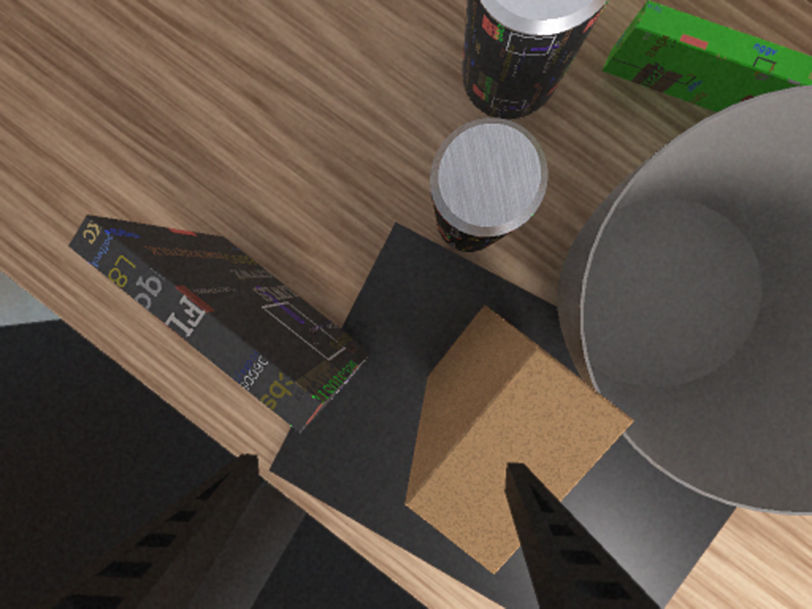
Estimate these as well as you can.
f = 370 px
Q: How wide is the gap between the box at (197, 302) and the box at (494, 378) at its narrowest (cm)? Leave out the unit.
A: 5.2
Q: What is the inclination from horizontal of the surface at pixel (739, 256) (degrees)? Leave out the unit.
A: 0
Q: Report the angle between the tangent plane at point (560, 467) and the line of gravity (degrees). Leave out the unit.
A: 90
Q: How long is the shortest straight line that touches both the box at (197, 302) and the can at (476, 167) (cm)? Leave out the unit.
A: 11.1
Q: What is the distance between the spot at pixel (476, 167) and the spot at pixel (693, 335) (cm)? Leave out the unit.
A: 23.5
